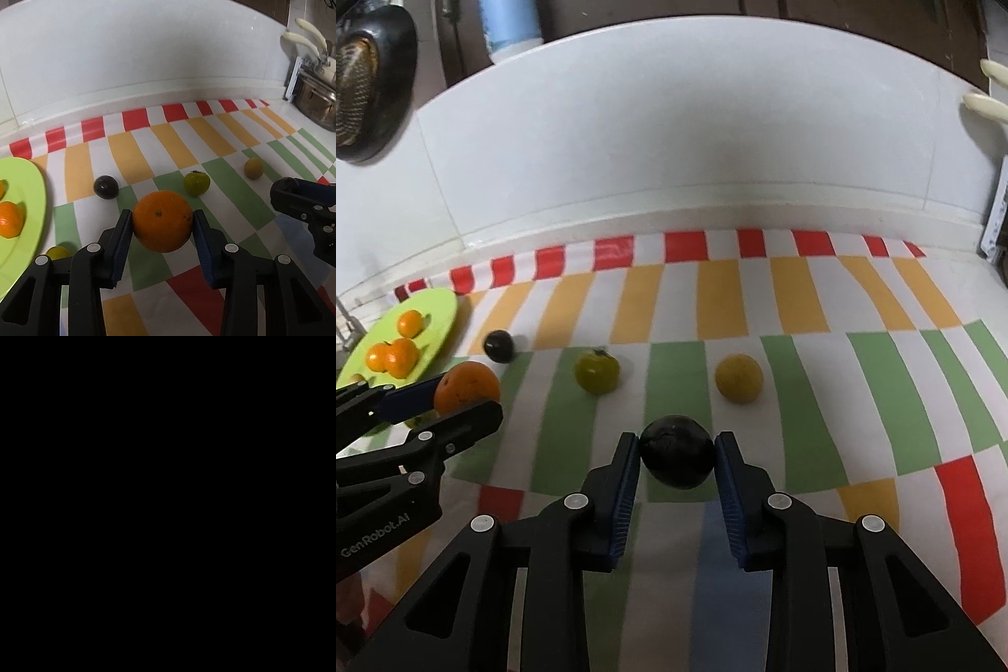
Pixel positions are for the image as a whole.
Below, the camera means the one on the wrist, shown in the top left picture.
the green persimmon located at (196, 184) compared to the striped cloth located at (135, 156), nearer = the green persimmon
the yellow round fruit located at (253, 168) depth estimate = 21.3 cm
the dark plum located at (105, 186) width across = 2.8 cm
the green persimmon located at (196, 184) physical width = 3.0 cm
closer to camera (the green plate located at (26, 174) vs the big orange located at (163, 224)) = the big orange
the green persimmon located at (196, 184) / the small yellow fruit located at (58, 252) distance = 15.2 cm
